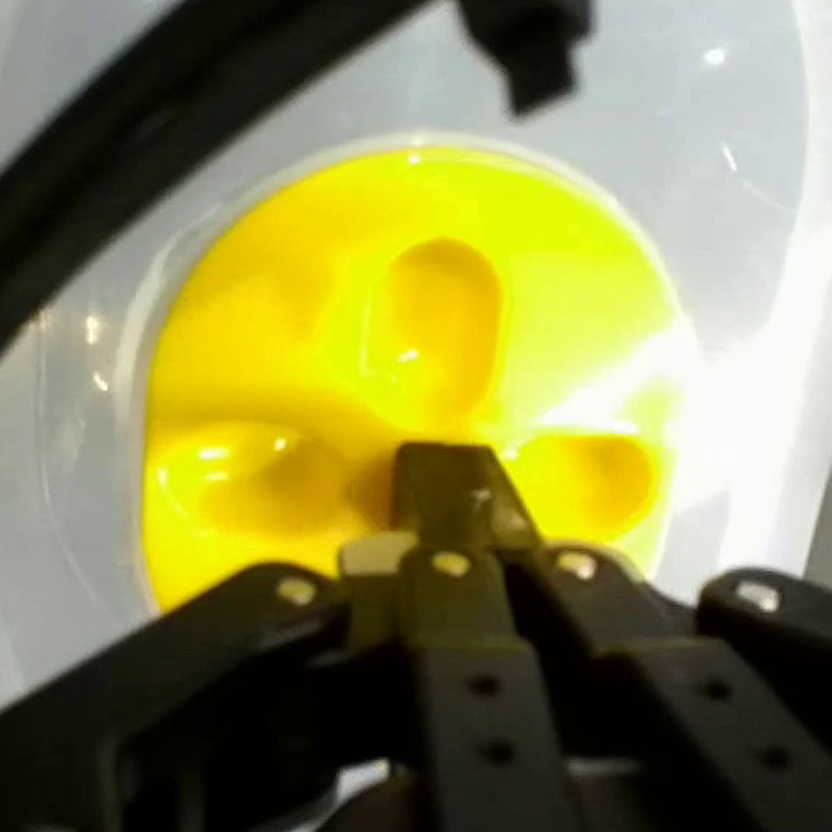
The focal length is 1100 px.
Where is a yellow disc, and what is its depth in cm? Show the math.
Position in the image: (432, 298)
Endpoints: (148, 389), (691, 343)
Apparent span = √((691 - 148)² + (389 - 343)²) = 545 px
Real span ≈ 8.6 cm
Distance = focal length · real span / apparent span = 1100 · 8.6 / 545 = 17.4 cm
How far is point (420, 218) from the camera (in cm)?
16.4
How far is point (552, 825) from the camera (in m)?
0.08
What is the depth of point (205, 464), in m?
0.17
